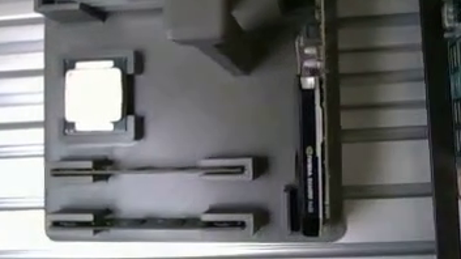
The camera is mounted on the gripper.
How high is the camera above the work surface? It's 14.4 in up.
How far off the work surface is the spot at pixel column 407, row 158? Its height is 0.0 in.
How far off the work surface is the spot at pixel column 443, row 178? Its height is 0.6 in.
